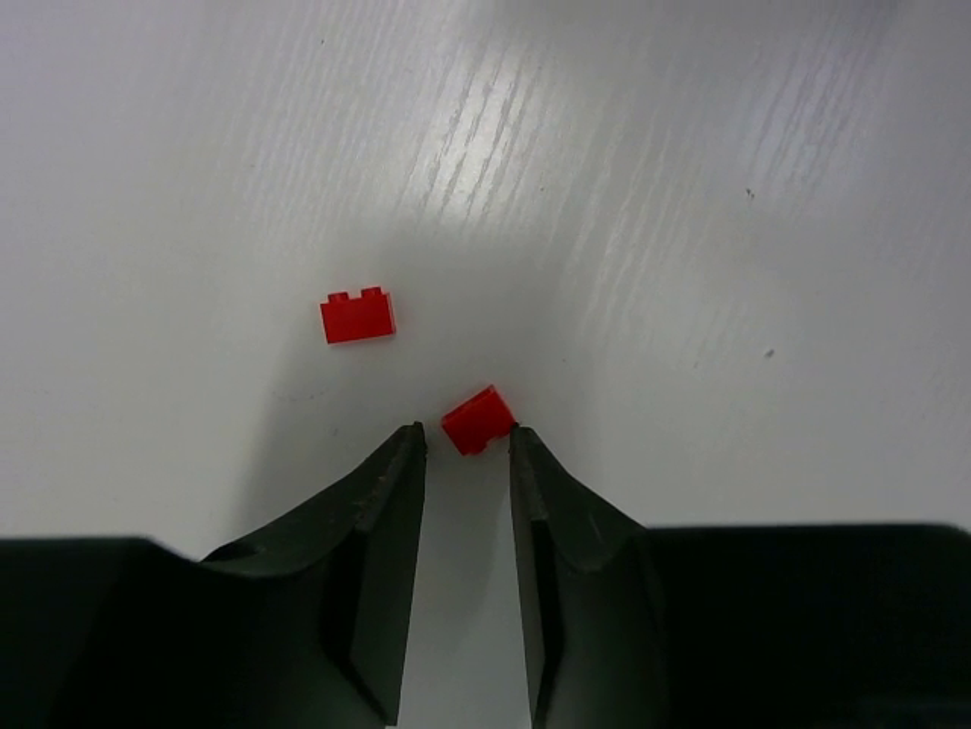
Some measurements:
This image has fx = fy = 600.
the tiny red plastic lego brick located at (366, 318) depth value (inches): 5.4
